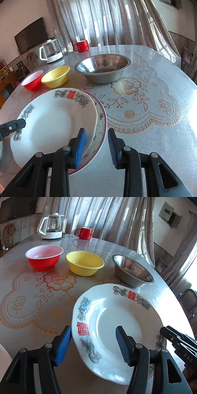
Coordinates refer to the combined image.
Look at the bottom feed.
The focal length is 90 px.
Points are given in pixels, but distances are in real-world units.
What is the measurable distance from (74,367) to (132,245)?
73.03 inches

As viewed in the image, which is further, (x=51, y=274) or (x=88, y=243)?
(x=88, y=243)

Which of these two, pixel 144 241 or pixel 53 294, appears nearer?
pixel 53 294

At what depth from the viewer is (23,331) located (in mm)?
112

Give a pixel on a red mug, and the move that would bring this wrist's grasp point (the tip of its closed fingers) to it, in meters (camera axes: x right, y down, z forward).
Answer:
[84,232], offset (-0.078, -0.468, 0.389)

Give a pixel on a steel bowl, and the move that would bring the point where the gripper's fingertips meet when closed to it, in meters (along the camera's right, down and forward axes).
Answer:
(133,271), offset (0.145, -0.143, 0.219)

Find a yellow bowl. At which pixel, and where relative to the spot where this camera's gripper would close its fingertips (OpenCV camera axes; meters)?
(84, 262), offset (-0.038, -0.154, 0.170)

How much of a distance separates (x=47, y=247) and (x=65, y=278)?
0.145m

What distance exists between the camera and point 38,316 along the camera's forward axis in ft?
0.463

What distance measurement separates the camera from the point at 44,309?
0.510ft

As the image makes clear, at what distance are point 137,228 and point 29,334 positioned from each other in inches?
75.41

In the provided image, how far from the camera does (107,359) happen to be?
0.115 m

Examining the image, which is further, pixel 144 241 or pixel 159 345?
pixel 144 241

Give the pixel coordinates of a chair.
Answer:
(190, 300)

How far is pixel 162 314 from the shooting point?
268 millimetres

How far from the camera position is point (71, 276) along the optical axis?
0.244m

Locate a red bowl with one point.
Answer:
(43,257)

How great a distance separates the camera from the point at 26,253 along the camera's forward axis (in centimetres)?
18.3

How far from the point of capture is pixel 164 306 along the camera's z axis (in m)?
0.308

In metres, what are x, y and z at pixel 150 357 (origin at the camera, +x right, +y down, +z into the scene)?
(0.047, 0.053, 0.060)

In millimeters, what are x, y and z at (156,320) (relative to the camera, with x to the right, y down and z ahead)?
(135, 54, 181)

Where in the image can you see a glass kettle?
[51, 226]

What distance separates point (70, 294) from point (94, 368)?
0.523 feet
